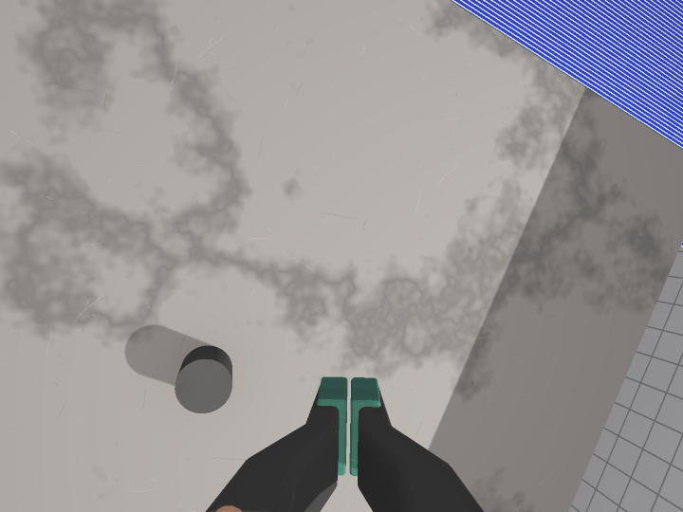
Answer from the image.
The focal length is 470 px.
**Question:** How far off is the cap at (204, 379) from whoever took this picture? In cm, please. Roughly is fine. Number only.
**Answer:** 27

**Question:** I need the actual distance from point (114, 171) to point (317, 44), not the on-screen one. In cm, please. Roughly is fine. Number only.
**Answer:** 15

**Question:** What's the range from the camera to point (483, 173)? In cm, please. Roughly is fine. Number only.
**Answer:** 34

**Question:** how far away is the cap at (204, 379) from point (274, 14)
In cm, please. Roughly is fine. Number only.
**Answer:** 23

